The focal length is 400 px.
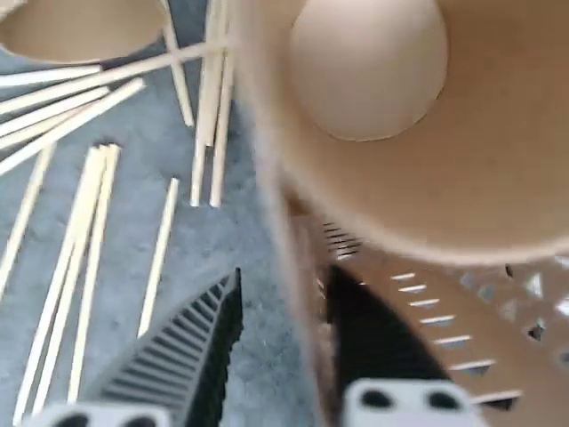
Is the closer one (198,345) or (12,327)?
(198,345)

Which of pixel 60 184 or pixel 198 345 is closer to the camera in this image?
pixel 198 345

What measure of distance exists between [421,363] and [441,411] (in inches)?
0.57

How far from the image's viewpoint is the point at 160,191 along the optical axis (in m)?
0.229

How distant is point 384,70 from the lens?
19.7 cm

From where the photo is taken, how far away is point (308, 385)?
0.269 m

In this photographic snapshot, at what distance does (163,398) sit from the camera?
78 mm

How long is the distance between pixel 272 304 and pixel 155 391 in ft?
0.575

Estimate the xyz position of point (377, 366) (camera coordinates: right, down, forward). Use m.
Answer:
(0.021, 0.032, 0.083)

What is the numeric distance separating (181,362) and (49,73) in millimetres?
184

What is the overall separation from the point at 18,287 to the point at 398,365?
9.74 inches

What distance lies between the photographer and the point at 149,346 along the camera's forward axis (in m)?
0.092

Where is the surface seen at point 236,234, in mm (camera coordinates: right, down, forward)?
(-23, 15, 238)

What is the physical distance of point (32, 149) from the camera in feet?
0.729

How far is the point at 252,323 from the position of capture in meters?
0.257

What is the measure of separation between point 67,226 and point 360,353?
0.205m

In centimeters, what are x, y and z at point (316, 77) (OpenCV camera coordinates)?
(2.0, -6.4, 19.8)

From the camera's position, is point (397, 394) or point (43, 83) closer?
point (397, 394)

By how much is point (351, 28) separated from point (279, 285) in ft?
0.482

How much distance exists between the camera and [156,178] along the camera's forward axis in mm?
227

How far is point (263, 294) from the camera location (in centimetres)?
25.0
